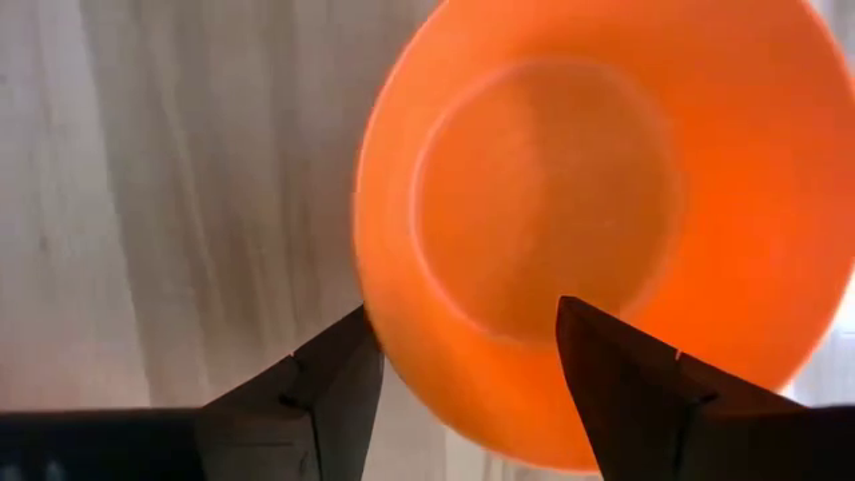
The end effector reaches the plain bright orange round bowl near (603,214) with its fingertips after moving 4.5 centimetres right, 1.5 centimetres up and 3.8 centimetres forward.
